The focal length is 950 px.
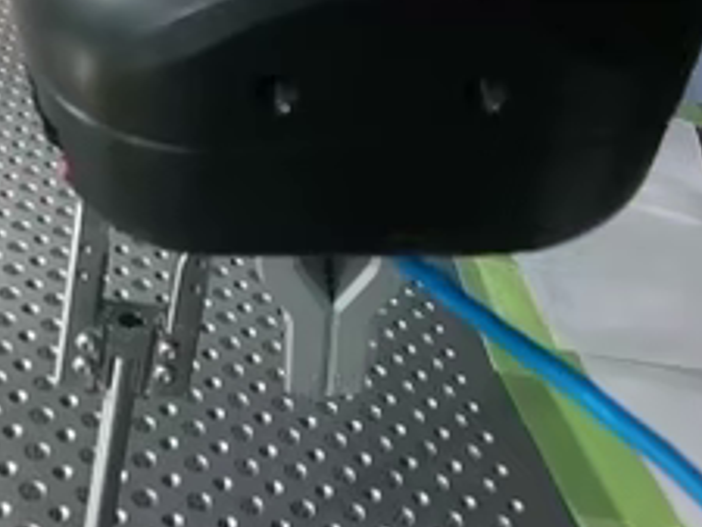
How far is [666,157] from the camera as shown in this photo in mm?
860

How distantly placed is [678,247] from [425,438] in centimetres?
34.7

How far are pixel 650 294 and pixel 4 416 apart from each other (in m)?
0.40

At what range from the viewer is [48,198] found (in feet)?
1.63

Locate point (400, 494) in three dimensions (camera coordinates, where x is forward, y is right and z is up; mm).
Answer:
(373, 20, -91)

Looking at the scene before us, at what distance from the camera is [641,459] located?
0.44 metres

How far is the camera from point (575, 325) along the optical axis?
528 millimetres

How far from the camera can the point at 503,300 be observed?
529mm

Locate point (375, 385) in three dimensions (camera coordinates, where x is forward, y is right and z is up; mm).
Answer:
(431, 11, -55)

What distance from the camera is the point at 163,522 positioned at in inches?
13.03

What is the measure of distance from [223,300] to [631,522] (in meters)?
0.21

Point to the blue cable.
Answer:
(613,425)

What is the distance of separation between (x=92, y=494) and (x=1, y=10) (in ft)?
1.84

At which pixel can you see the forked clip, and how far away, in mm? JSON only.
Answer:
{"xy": [132, 335], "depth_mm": 216}

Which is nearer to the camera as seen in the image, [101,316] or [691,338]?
[101,316]

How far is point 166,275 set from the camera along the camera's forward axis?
46.2 cm

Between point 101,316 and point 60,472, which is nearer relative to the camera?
point 101,316

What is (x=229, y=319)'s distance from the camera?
449mm

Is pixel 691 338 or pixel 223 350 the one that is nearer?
pixel 223 350
